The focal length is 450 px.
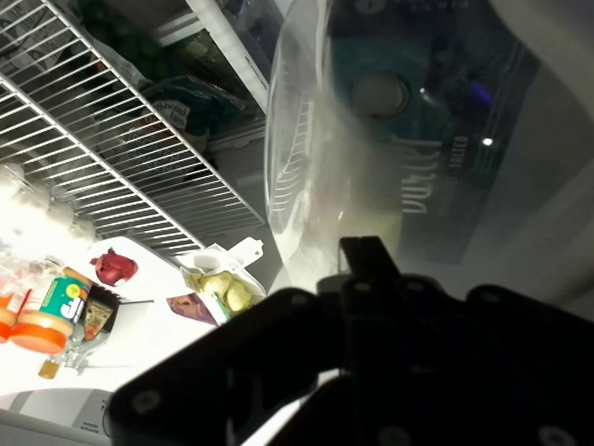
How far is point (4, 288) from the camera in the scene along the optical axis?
67.2cm

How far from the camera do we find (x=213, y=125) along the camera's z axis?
106.8cm

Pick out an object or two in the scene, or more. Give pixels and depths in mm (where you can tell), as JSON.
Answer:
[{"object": "red onion", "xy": [114, 267], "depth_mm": 827}, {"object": "clear cover", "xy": [288, 161]}, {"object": "box", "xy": [431, 173]}]

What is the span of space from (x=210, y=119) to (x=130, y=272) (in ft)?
1.340

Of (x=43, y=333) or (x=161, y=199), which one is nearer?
(x=43, y=333)

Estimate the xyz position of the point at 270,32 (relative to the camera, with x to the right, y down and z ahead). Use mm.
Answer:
(-64, -461, 1099)

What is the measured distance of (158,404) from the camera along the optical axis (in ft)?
0.273

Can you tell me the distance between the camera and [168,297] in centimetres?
94.2

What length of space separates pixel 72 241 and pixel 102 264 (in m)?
0.121

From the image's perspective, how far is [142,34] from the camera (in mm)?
938

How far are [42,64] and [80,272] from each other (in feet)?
1.273

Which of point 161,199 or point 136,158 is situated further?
point 161,199

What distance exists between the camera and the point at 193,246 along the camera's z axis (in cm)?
79.0

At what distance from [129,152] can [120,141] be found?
0.027 m

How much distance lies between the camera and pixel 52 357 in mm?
940

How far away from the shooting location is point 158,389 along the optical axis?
0.284 ft

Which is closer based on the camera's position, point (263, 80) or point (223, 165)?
point (263, 80)

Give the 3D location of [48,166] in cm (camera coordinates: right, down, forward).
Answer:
(-35.8, -8.2, 64.6)
